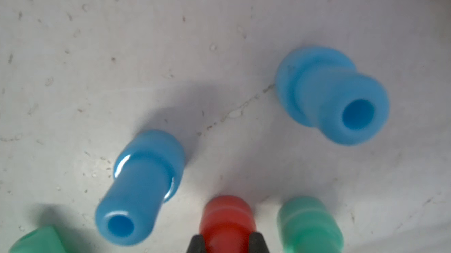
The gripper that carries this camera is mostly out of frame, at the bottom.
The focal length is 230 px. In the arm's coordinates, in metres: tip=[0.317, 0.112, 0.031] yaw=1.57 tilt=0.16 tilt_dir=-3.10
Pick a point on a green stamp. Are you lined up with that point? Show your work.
Green stamp: at (315, 252)
Going straight down, the gripper lands at: (226, 246)
Error right in the image: about 0.035 m
Error up in the image: about 0.003 m
Image right, in the arm's axes = (cos(yaw), sin(yaw)) = (cos(1.57), sin(1.57)) = (0.001, 1.000)
Image up, in the arm's axes = (-sin(yaw), cos(yaw)) = (-1.000, 0.001)
Move = error right * image right + error up * image up = 0.035 * (0.001, 1.000) + 0.003 * (-1.000, 0.001) = (-0.003, 0.035) m
Goal = tip + move = (0.317, 0.112) + (-0.003, 0.035) = (0.314, 0.147) m
Distance to move = sqrt((-0.003)^2 + 0.035^2) = 0.035 m
Lined up (within 0.02 m)? 0.035 >= 0.02, so no
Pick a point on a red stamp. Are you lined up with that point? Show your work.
Red stamp: at (226, 217)
Going straight down, the gripper lands at: (226, 246)
Error right in the image: about 0.000 m
Error up in the image: about 0.009 m
Image right, in the arm's axes = (cos(yaw), sin(yaw)) = (cos(1.57), sin(1.57)) = (0.001, 1.000)
Image up, in the arm's axes = (-sin(yaw), cos(yaw)) = (-1.000, 0.001)
Move = error right * image right + error up * image up = 0.000 * (0.001, 1.000) + 0.009 * (-1.000, 0.001) = (-0.009, 0.000) m
Goal = tip + move = (0.317, 0.112) + (-0.009, 0.000) = (0.308, 0.112) m
Distance to move = sqrt((-0.009)^2 + 0.000^2) = 0.009 m
Lined up (within 0.02 m)? 0.009 < 0.02, so yes
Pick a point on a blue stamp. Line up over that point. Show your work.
Blue stamp: at (143, 186)
Going straight down, the gripper lands at: (226, 246)
Error right in the image: about -0.027 m
Error up in the image: about 0.034 m
Image right, in the arm's axes = (cos(yaw), sin(yaw)) = (cos(1.57), sin(1.57)) = (0.001, 1.000)
Image up, in the arm's axes = (-sin(yaw), cos(yaw)) = (-1.000, 0.001)
Move = error right * image right + error up * image up = -0.027 * (0.001, 1.000) + 0.034 * (-1.000, 0.001) = (-0.034, -0.027) m
Goal = tip + move = (0.317, 0.112) + (-0.034, -0.027) = (0.283, 0.085) m
Distance to move = sqrt((-0.034)^2 + (-0.027)^2) = 0.043 m
Lined up already (within 0.02 m)? 0.043 >= 0.02, so no
